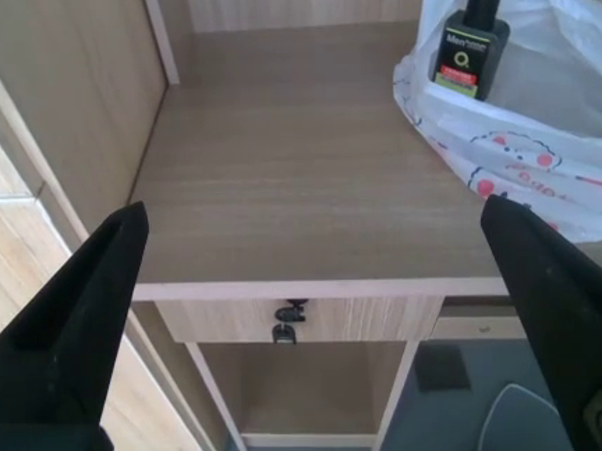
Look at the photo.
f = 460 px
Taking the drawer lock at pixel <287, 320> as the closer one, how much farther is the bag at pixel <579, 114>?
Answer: Roughly 7.9 cm farther from the camera.
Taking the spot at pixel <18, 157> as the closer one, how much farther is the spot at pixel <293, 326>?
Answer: Roughly 17.3 cm farther from the camera.
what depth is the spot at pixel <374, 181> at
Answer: Approximately 48.3 cm.
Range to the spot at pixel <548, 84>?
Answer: Close to 54.9 cm.
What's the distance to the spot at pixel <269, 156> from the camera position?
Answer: Estimated at 51.1 cm.
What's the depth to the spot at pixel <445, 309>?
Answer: Approximately 49.1 cm.
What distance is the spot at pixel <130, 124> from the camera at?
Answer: Close to 48.3 cm.
